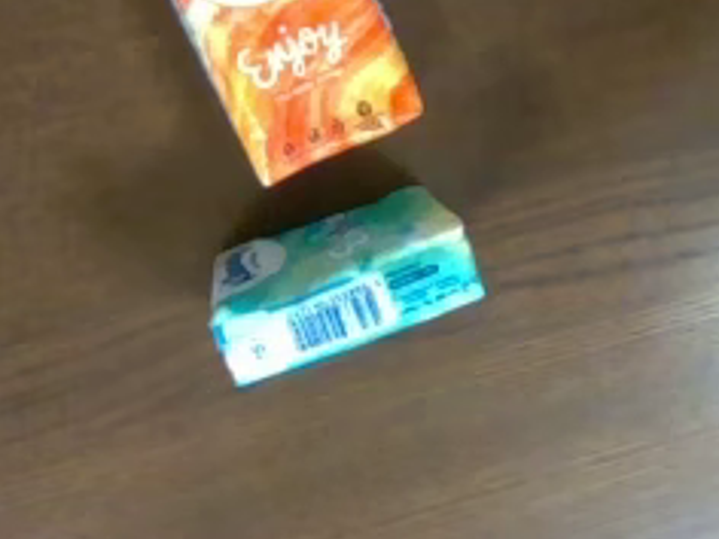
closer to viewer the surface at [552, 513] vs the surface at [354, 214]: surface at [354, 214]
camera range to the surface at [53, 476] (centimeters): 33.7
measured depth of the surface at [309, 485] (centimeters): 34.9
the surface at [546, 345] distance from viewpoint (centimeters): 34.7
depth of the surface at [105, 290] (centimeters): 32.3
